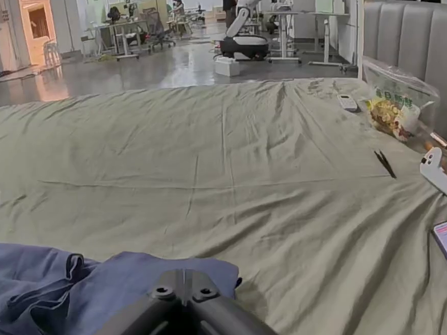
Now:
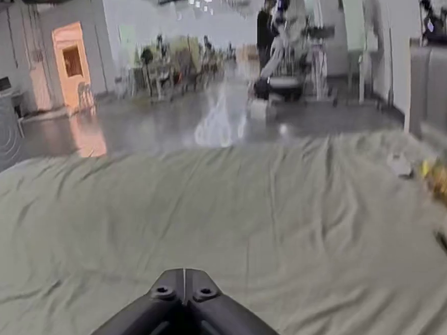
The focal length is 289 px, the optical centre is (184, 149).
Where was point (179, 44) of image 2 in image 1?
[147, 3]
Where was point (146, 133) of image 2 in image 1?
[112, 89]
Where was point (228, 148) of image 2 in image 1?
[187, 88]
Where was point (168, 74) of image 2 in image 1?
[135, 33]
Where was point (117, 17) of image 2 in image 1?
out of view
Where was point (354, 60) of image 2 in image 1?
[320, 24]
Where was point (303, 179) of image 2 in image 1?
[253, 110]
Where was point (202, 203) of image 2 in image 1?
[158, 129]
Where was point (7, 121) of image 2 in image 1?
out of view
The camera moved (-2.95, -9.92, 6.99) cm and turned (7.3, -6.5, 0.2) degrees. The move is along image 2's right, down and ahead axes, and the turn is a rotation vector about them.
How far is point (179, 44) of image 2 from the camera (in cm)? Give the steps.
Match in image 1: (147, 3)
Lens distortion: too large to triangulate
Estimated depth ≈ 692.4 cm
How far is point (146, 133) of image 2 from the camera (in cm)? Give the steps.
Match in image 1: (112, 89)
Lens distortion: small
Without the rotation = (112, 89) rotated by (-7.3, 6.5, -0.2) degrees = (147, 128)
Parallax in y = 128 - 133 = -5 px, too small to triangulate
Estimated depth ≈ 369.6 cm
